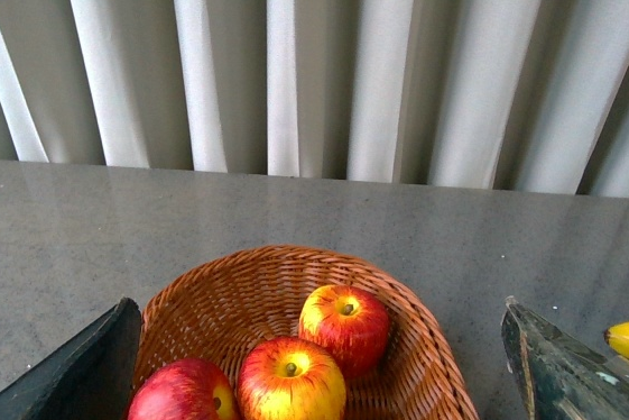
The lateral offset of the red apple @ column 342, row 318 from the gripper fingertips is 4.1 centimetres right.
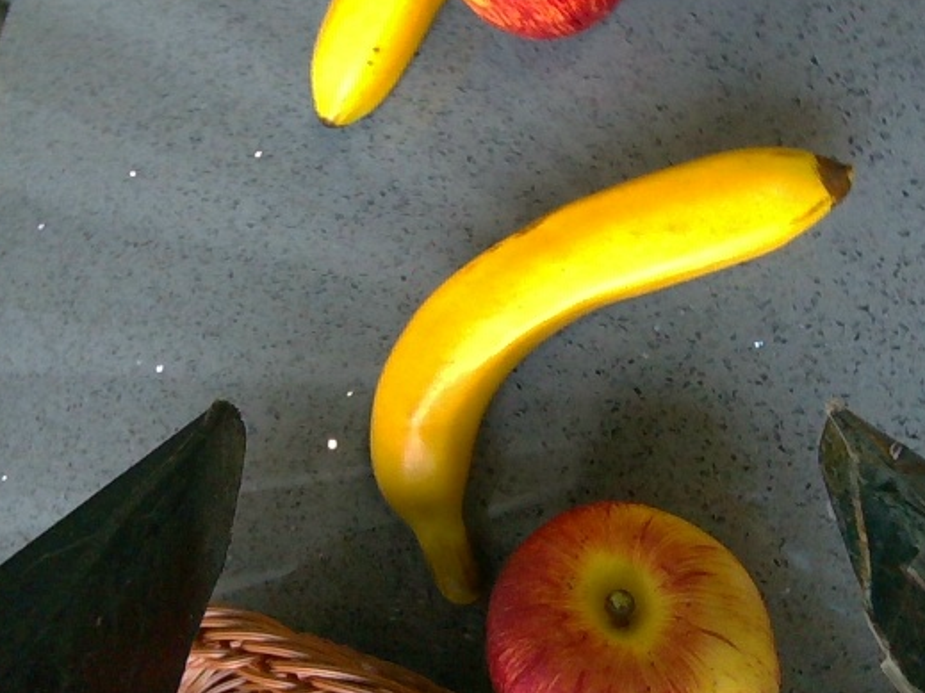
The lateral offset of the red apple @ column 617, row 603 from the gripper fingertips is 3.1 centimetres right.
